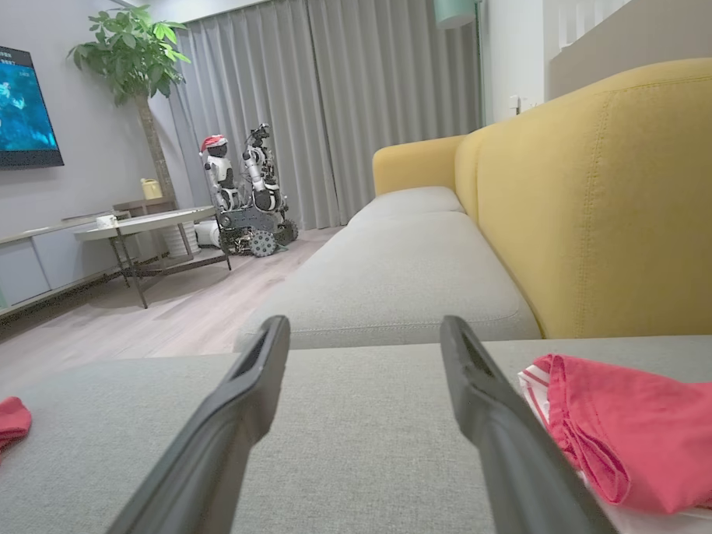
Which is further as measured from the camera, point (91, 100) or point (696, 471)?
point (91, 100)

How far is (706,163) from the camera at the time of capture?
18.28 inches

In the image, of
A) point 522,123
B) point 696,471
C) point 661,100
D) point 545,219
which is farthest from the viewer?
point 522,123

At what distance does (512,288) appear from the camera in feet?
2.431

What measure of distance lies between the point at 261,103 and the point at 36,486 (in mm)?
3928

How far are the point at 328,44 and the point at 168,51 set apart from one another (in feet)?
4.381

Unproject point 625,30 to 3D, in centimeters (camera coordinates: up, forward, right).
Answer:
(58.8, 96.5, 67.0)

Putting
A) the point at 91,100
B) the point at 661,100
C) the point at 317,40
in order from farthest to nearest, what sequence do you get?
1. the point at 317,40
2. the point at 91,100
3. the point at 661,100

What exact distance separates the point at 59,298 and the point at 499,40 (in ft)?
11.117

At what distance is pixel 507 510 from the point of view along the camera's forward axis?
6.3cm

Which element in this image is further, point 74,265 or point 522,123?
point 74,265

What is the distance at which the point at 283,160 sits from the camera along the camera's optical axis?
3882mm

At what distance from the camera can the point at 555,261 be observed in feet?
1.969

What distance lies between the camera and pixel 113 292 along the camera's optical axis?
260.1cm

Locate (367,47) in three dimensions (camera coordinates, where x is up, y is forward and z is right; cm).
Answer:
(191.4, 348.7, 10.5)

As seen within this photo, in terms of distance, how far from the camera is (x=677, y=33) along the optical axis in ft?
2.483

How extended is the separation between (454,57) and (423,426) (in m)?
3.676

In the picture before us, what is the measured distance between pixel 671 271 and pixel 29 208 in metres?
3.197

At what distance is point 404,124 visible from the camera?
141.12 inches

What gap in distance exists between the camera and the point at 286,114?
376.8 centimetres

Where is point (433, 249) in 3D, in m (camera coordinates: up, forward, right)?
(0.043, 0.991, 0.200)

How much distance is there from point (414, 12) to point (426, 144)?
134.3 cm
